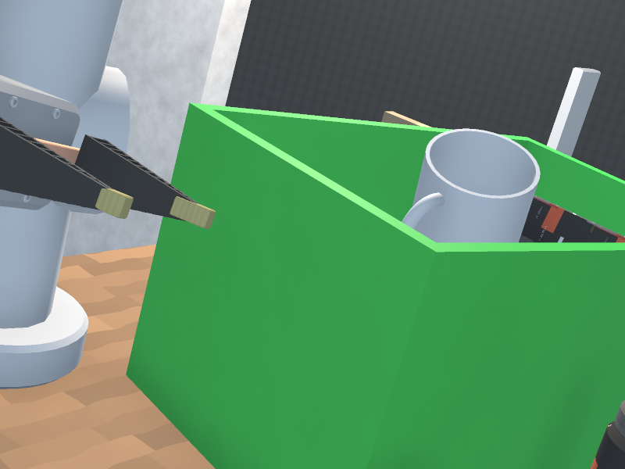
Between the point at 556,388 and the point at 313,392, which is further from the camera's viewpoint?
the point at 556,388

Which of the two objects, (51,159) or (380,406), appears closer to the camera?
(51,159)

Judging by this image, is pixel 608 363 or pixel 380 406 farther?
pixel 608 363

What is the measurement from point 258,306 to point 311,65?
11.220 ft

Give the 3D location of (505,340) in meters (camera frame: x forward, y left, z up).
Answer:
(0.636, -0.117, -0.064)

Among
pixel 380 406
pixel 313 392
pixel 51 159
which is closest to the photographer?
pixel 51 159

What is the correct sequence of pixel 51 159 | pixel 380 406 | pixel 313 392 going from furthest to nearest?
pixel 313 392, pixel 380 406, pixel 51 159

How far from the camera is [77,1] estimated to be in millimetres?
662

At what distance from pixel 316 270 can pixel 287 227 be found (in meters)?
0.039

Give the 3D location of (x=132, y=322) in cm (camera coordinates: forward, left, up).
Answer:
(90.3, 15.5, -7.6)

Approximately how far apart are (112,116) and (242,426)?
0.229 m

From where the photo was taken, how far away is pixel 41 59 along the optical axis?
26.67 inches

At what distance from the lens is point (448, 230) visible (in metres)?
0.752

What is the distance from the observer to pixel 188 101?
2.439 meters

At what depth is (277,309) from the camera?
0.668 m

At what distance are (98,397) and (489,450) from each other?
0.287m

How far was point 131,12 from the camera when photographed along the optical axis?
252.6 centimetres

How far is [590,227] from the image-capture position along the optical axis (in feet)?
2.635

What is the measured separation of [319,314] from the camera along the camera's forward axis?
63.7 cm

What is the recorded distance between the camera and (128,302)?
93.9 cm

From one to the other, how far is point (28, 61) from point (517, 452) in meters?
0.411

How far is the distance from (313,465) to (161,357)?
18.1cm

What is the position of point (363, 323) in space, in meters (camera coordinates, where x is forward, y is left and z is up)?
(0.606, -0.030, -0.051)
